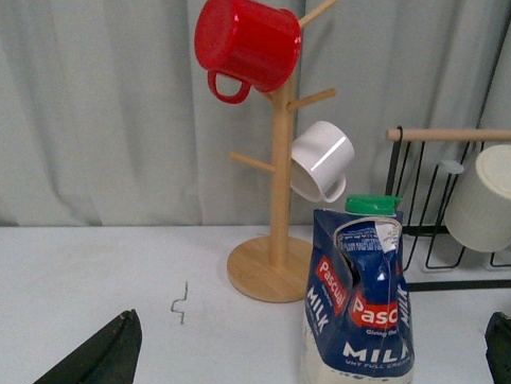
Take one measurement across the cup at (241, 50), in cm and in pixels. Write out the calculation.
Actual size ≈ 8.8 cm
Opposite edges: (196, 35), (293, 68)
Size in the image = √((293 - 196)² + (68 - 35)²) = 102 px
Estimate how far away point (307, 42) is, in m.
0.458
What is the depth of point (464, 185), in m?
0.448
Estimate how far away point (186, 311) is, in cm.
46.8
